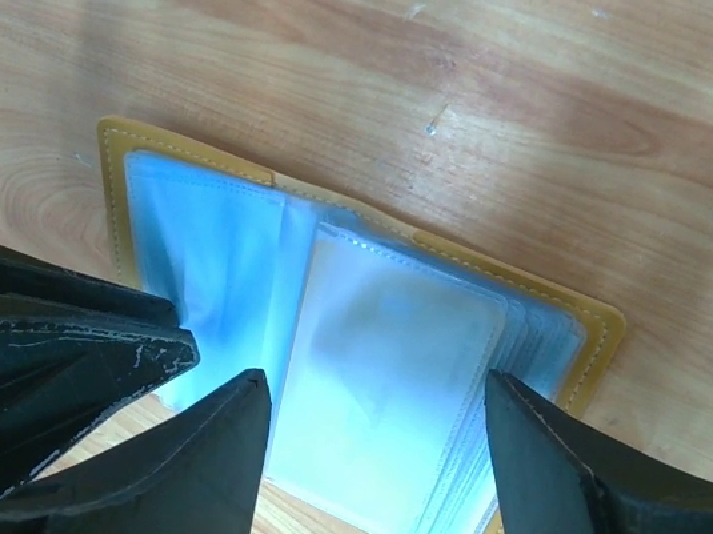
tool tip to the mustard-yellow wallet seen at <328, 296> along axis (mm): 23
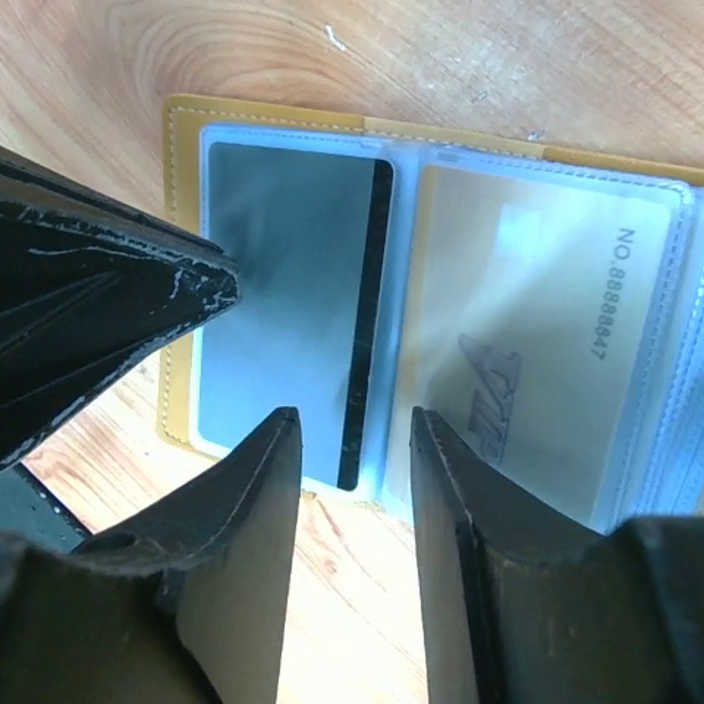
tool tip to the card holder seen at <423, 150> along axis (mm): 38
